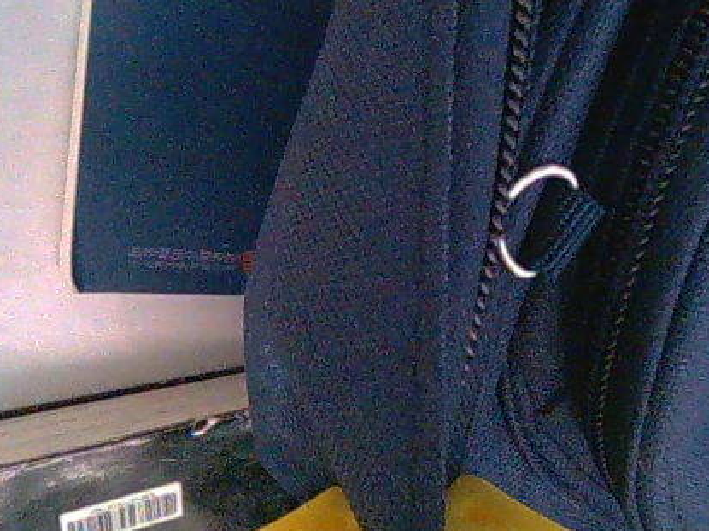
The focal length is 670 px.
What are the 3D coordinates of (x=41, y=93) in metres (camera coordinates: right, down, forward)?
(-0.058, -0.032, 0.129)

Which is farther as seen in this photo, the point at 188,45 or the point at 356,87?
the point at 188,45

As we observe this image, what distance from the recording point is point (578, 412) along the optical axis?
0.485 ft

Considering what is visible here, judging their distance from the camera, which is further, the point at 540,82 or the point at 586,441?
the point at 586,441

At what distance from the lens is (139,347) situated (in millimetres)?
155

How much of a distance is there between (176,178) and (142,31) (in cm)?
2.8

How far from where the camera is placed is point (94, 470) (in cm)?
14.6

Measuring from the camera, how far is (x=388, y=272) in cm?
8.3

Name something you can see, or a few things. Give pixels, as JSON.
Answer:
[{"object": "metal ring", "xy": [535, 221]}]

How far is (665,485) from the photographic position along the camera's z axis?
14.3 cm

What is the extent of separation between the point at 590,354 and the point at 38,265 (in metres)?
0.115

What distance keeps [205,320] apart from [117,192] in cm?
3.9

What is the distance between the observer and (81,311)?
147mm

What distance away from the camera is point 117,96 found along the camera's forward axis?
0.130 metres

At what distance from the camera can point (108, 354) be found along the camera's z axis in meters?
0.153

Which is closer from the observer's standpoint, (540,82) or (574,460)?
(540,82)

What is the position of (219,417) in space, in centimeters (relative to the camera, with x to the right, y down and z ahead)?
(-3.1, 3.5, 15.7)
